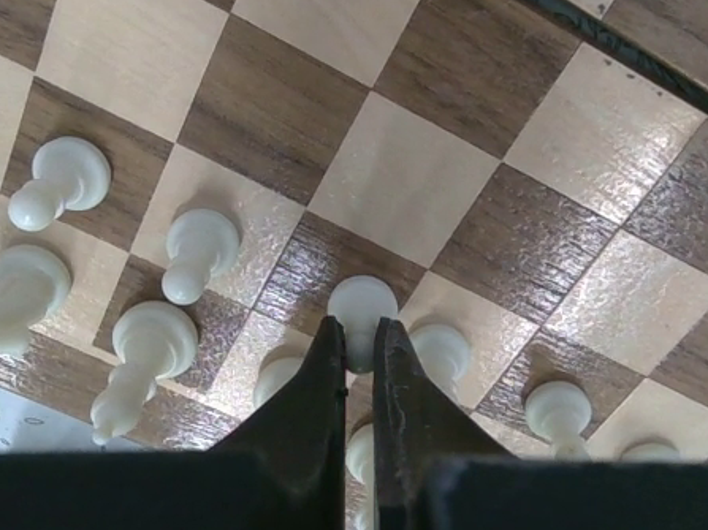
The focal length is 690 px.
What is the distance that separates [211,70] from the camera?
0.443 feet

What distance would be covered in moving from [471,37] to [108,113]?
0.075 m

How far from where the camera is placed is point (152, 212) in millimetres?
152

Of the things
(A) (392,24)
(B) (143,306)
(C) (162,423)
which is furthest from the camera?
(C) (162,423)

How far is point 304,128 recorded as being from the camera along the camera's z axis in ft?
0.459

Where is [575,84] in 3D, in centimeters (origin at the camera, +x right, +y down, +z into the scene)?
(4.3, -3.5, 13.2)

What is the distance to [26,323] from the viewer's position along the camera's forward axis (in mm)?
146

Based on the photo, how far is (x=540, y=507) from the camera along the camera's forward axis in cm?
3.2

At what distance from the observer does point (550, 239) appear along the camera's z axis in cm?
14.9

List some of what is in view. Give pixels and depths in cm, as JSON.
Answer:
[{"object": "standing cream-white pawn", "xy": [363, 304], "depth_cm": 14.7}]

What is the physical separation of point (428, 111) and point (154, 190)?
6.1cm

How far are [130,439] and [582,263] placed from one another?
0.413 ft

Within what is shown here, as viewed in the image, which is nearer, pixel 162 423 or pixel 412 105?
pixel 412 105

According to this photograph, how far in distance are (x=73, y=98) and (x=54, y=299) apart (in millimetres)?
47

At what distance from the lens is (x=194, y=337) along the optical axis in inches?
6.47

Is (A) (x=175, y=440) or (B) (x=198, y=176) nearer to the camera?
(B) (x=198, y=176)

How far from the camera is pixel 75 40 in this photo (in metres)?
0.134

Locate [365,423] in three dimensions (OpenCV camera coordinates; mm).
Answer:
(1, 20, 85)
